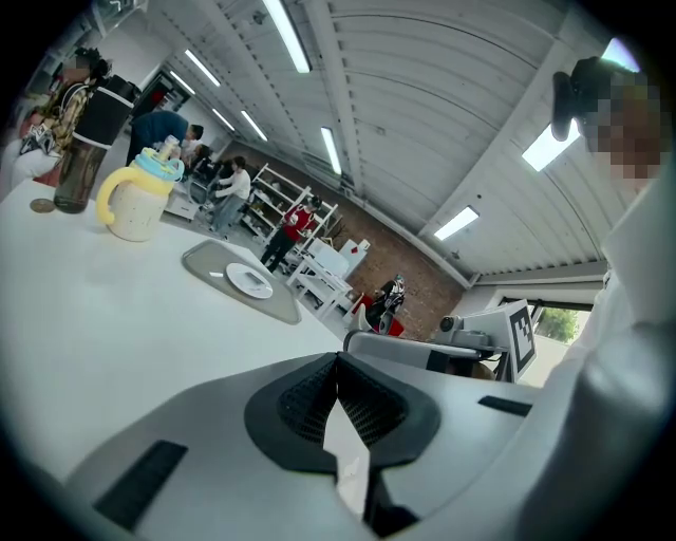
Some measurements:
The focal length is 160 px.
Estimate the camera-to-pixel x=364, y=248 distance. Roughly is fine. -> about 3.9 meters
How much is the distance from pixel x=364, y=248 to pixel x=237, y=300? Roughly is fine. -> about 3.7 meters
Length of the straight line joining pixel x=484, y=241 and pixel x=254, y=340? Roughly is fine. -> about 3.4 meters
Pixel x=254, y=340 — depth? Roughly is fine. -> about 0.3 meters
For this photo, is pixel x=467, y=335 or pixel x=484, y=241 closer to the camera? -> pixel x=467, y=335
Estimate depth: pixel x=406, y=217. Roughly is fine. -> about 3.4 meters
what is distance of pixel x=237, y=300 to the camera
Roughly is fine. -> about 0.3 meters
